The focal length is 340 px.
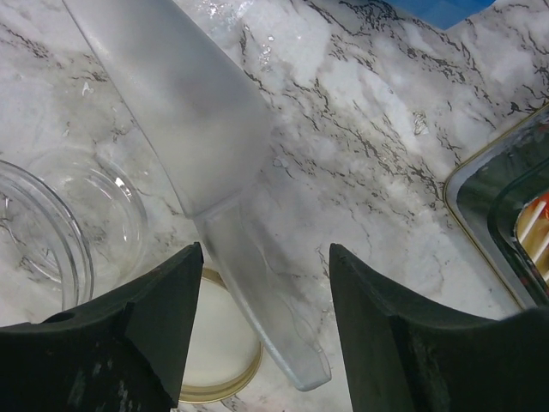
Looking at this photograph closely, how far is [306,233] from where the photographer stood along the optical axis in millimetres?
176

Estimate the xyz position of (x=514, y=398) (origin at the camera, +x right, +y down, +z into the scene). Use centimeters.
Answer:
(2.6, 2.1, 3.6)

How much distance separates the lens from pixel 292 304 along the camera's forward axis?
0.188 meters

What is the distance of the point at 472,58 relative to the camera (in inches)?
5.87

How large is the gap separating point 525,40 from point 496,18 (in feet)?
0.054

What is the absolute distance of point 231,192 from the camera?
0.427ft

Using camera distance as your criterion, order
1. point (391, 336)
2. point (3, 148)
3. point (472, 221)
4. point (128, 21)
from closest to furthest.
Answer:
point (391, 336) → point (128, 21) → point (472, 221) → point (3, 148)

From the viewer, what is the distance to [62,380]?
0.056 m

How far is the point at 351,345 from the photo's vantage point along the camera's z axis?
100 mm

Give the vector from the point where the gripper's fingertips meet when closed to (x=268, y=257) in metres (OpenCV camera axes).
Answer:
(0.001, 0.007, 0.032)

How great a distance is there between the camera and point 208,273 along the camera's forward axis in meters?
0.184

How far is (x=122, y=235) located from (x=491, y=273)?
0.653 feet

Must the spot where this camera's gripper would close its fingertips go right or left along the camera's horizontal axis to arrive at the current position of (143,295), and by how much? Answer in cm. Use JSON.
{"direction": "left", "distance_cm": 2.9}

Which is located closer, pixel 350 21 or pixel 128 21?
pixel 128 21

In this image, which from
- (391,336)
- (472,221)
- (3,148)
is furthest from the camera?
(3,148)

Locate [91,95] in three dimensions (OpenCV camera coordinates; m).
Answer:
(-0.092, -0.055, 0.164)

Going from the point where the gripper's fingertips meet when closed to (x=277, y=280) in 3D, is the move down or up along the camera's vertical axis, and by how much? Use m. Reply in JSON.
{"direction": "down", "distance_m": 0.020}

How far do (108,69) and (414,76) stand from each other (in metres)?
0.127

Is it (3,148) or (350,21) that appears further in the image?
(3,148)

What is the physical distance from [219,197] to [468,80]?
124mm

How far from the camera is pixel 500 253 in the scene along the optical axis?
0.130 meters

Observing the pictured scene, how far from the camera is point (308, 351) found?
170 mm

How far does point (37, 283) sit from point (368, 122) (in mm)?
206

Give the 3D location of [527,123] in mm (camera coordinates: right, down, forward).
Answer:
(115, -39, 152)

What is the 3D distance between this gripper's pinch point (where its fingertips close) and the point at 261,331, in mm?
42

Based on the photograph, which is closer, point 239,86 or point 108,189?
point 239,86

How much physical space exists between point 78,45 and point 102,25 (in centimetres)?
7.9
